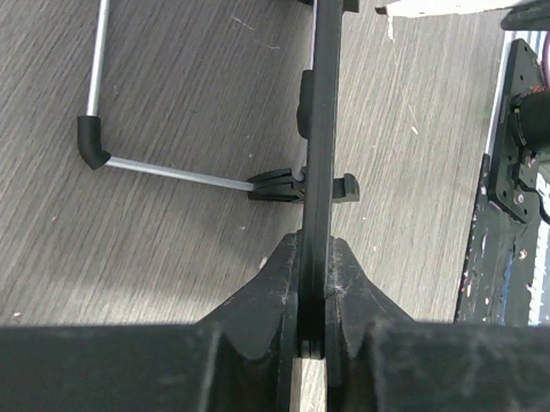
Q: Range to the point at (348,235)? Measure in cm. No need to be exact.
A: 35
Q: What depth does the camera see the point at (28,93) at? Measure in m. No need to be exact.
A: 0.24
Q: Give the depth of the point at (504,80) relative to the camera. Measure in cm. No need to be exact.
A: 49
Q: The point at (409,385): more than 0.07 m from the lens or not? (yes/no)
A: No
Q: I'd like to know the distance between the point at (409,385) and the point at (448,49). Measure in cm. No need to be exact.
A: 47
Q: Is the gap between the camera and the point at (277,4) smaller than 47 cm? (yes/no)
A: Yes
